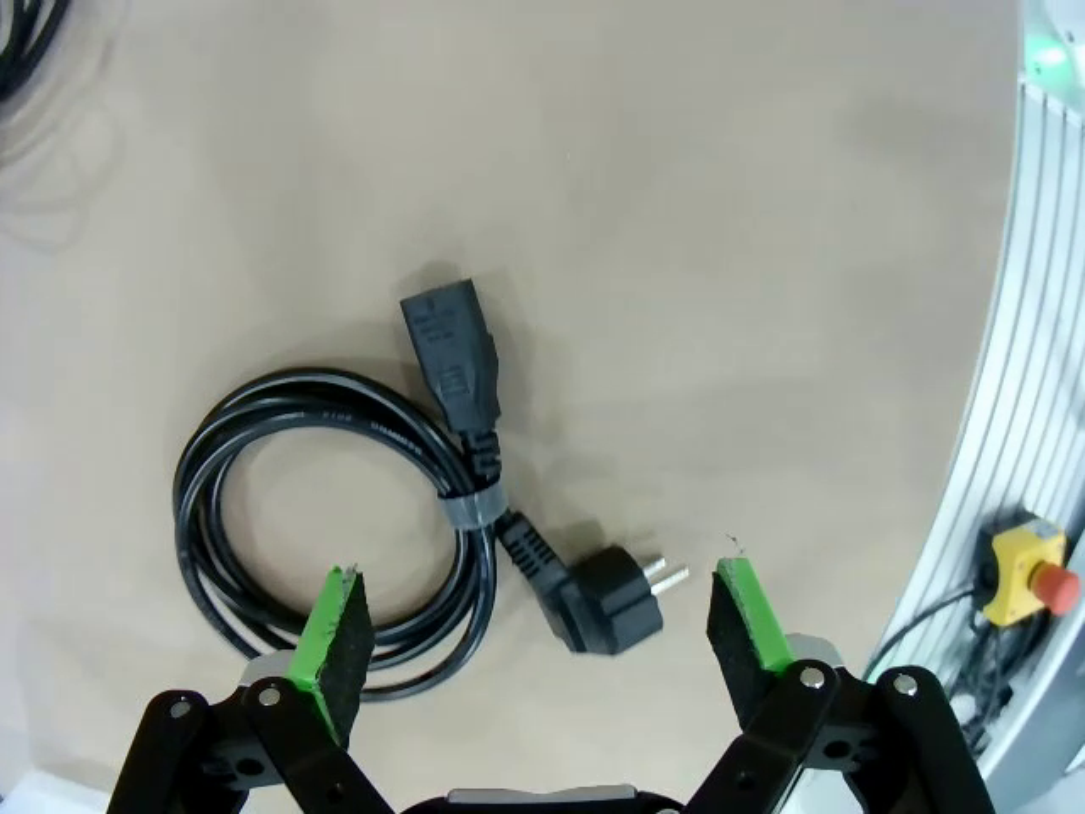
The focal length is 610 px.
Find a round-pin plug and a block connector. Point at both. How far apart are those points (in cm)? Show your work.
Round-pin plug: at (607, 597), depth ≈ 20.1 cm
Block connector: at (450, 348), depth ≈ 18.0 cm
Offset across the image ≈ 9.5 cm
Depth offset = 20.1 - 18.0 = 2.1 cm
Straight-line distance = sqrt(offset across the image^2 + depth offset^2) = sqrt(9.5^2 + 2.1^2) = 9.7 cm
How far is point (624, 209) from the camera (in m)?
0.187
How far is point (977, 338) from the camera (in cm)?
21.5
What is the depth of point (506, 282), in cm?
19.2
